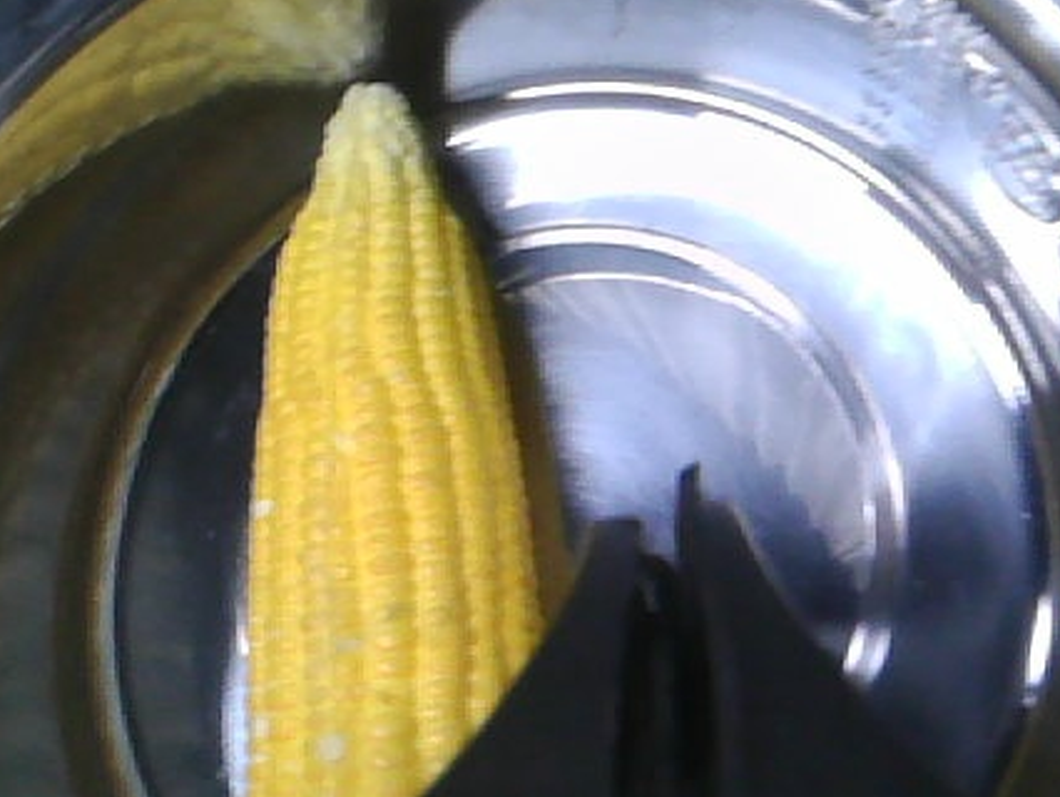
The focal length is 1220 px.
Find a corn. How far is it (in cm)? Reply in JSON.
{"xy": [391, 589], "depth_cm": 19.6}
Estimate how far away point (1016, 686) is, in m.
0.210
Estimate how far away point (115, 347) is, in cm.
24.0
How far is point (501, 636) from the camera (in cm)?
20.1
